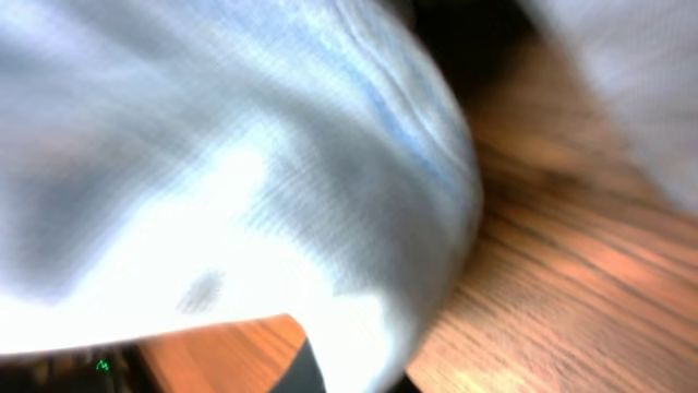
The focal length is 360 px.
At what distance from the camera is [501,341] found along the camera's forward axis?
14.9 centimetres

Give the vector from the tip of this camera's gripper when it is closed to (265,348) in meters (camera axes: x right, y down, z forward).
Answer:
(-0.059, 0.079, 0.166)

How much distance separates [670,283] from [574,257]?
2.7 cm

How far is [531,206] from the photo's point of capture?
139 millimetres

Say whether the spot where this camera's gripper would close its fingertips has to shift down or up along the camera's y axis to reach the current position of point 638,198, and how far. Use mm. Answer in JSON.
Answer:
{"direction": "up", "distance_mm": 34}

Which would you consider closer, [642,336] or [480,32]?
[642,336]

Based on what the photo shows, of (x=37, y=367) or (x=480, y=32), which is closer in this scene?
(x=480, y=32)

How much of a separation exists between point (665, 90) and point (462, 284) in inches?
3.94

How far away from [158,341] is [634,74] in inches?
18.20

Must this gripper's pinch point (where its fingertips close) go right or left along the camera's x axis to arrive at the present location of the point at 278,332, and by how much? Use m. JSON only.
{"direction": "left", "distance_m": 0.047}

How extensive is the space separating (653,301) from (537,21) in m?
0.107

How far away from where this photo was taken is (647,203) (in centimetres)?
11.6

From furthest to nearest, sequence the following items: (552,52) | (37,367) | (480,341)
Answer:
(37,367) > (480,341) > (552,52)

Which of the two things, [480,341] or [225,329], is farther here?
[225,329]

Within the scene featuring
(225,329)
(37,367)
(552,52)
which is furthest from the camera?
(37,367)

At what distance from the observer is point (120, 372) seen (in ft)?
1.314

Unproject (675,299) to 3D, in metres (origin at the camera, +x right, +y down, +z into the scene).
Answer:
(0.106, 0.034, 0.113)

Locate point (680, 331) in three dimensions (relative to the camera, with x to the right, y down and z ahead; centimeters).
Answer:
(10.7, 4.4, 11.2)

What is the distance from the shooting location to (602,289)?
12.5 centimetres

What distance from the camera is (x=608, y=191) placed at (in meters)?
0.122

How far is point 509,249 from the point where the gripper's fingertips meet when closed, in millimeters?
85

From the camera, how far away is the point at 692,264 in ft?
0.360

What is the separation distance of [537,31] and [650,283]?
0.098 meters

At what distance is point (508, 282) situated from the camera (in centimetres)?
14.6

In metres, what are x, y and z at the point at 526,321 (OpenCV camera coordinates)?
(0.073, 0.051, 0.142)

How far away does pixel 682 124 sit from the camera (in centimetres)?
10.9

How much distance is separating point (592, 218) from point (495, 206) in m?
0.034
